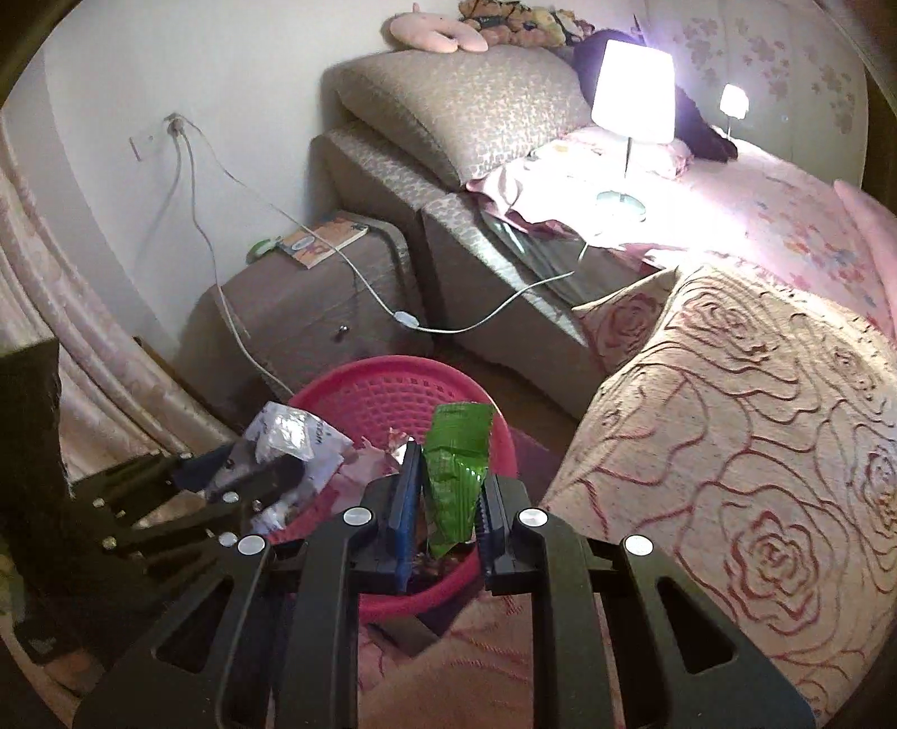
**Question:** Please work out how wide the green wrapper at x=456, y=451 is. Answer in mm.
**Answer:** 16 mm

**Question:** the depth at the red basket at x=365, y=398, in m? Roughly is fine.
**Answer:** 0.31 m

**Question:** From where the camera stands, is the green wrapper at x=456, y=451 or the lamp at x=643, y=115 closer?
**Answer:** the green wrapper

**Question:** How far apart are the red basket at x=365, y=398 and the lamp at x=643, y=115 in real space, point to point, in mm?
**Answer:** 630 mm

